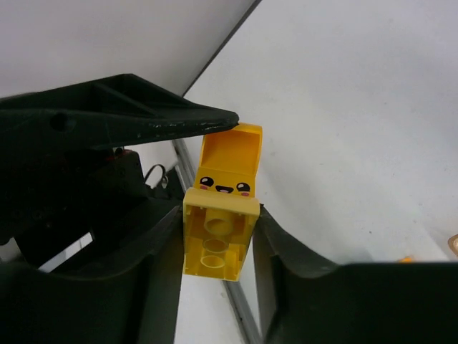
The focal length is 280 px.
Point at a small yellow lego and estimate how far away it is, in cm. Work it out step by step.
Position in the image: (222, 206)
Opposite edges: (184, 200), (259, 202)
Apparent size = sqrt((259 - 184)**2 + (202 - 200)**2) = 75 px
Actual size ~ 3.4 cm
Depth = focal length * actual size / apparent size = 280 * 3.4 / 75 = 12.7 cm
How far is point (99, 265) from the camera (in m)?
0.073
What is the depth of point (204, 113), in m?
0.146
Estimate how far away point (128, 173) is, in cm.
19.2
